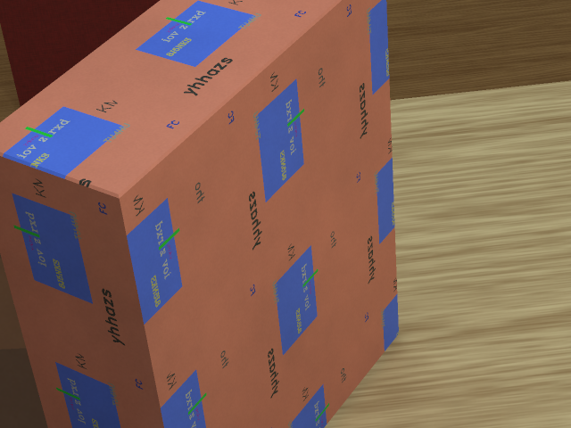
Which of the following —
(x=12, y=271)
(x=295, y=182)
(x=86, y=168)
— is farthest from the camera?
(x=295, y=182)

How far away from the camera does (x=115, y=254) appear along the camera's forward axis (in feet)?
1.387

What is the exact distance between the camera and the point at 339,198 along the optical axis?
53.1cm

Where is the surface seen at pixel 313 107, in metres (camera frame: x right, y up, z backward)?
(0.010, 0.039, -0.492)

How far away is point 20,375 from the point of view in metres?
0.624

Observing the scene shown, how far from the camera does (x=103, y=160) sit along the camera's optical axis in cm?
41.9

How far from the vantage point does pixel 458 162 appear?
2.384 feet

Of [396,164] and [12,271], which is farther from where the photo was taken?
[396,164]

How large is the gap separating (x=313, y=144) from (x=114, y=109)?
89 mm

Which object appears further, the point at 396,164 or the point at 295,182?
the point at 396,164

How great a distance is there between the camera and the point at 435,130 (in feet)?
2.465

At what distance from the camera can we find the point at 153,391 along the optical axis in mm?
457

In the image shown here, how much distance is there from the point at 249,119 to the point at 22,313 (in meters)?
0.106

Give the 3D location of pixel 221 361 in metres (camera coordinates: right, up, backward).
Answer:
(-0.023, -0.053, -0.488)

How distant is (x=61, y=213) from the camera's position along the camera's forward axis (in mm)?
426

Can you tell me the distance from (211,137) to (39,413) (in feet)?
0.716

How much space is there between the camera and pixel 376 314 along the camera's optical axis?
597 mm

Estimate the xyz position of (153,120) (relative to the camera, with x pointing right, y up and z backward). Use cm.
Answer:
(-4.2, 3.0, -43.4)

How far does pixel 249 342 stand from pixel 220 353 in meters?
0.019

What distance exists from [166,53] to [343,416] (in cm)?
20.0

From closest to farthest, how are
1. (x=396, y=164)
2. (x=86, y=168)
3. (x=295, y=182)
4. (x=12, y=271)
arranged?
(x=86, y=168), (x=12, y=271), (x=295, y=182), (x=396, y=164)

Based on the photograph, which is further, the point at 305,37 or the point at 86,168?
the point at 305,37

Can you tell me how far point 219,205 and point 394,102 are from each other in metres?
0.338
